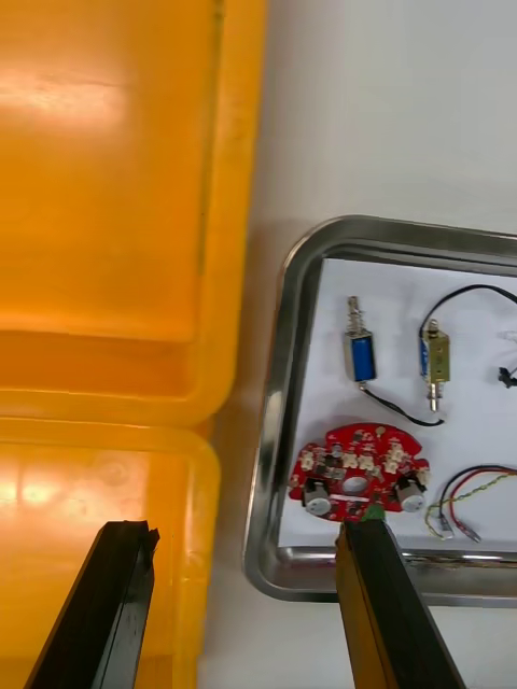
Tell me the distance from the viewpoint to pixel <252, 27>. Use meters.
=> 0.155 meters
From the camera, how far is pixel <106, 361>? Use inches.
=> 8.8 inches
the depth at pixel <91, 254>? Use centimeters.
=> 23.8 centimeters
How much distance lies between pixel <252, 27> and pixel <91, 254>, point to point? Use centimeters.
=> 14.0 centimeters
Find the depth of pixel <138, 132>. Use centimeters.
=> 22.1 centimeters
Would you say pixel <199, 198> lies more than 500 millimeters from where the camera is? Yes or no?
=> no
